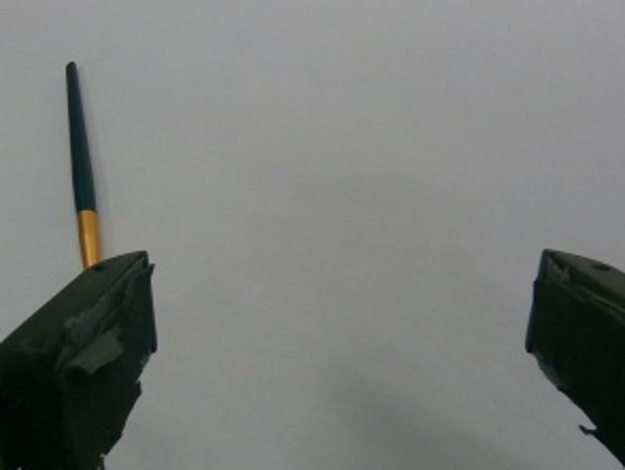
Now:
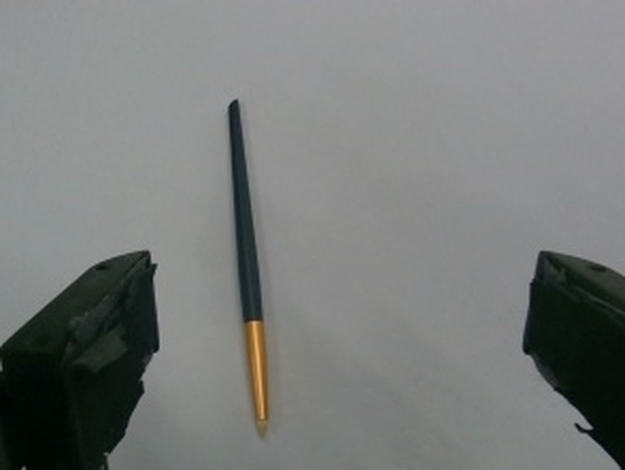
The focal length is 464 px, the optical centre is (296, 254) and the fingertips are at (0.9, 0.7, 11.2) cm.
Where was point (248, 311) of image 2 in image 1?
[80, 206]
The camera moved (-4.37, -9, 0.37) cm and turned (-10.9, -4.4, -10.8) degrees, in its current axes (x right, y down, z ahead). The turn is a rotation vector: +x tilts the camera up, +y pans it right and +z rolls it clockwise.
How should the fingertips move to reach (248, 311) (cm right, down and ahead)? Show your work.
Same point in image 1: (80, 206)
Lens distortion: small
With the camera's turn undone = (80, 206) rotated by (10.9, 4.4, 10.8) degrees = (134, 80)
Parallax in y = 80 - 311 = -231 px
Pixels from centre = 80 - 254 = -174 px
Depth = (focal length · move down - pixels from centre · move ahead) / parallax = (464 · (-9) - (-174) · 0.37) / (-231) = (-4176 - (-64.38)) / (-231) = -4111.62 / (-231) = 17.8 cm
Right of the camera = (x - centre x) · depth / focal length = (248 - 296) · 17.8 / 464 = -1.8 cm
Down from the camera = (y - centre y) · depth / focal length = (311 - 254) · 17.8 / 464 = 2.2 cm
Offset = (right, down, depth) - fingertips = (-1.8, 2.2, 17.8) - (0.9, 0.7, 11.2) = (-2.7, 1.5, 6.6) cm
Between the fingers? no
